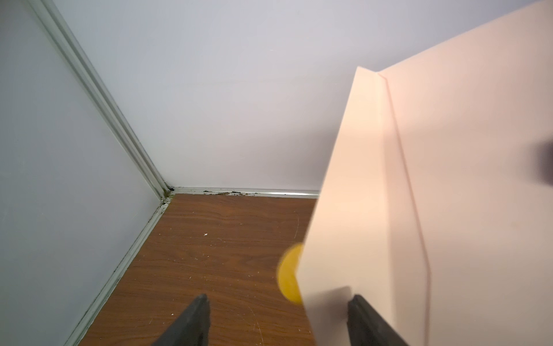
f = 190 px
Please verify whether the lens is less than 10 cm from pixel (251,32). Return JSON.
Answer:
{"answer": false}
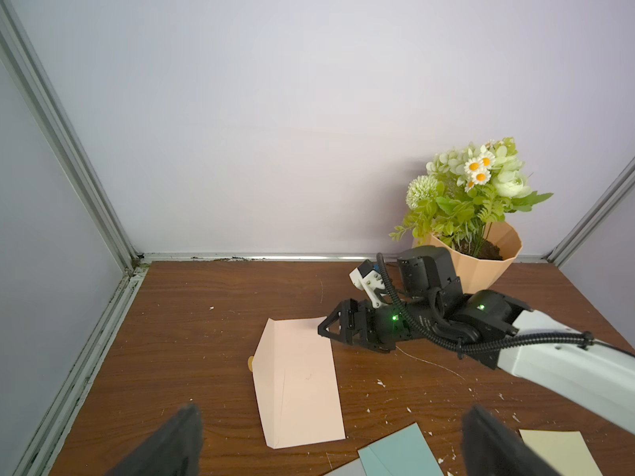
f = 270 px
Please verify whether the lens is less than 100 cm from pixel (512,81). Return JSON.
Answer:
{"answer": true}
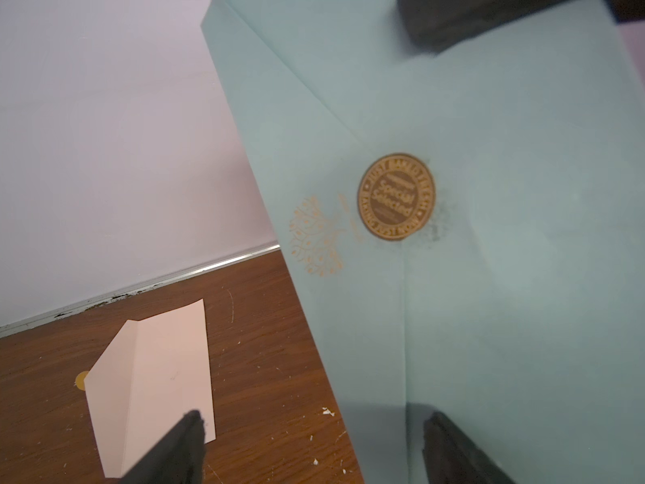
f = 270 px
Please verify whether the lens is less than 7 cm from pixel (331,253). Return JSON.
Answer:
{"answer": false}
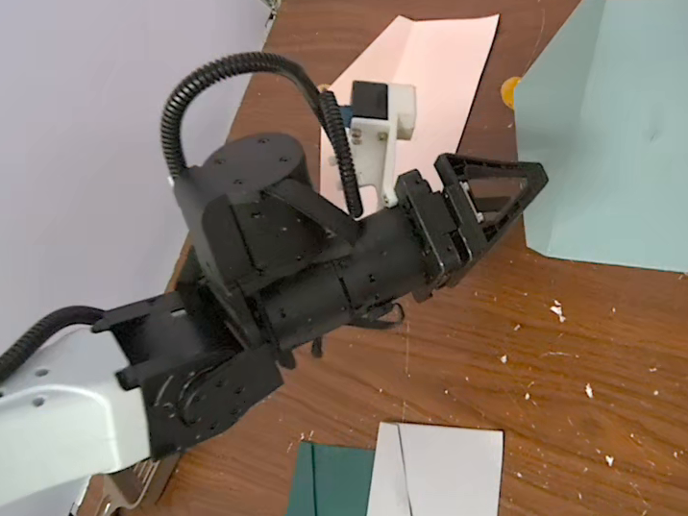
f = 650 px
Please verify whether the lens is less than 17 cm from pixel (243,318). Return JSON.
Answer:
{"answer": false}
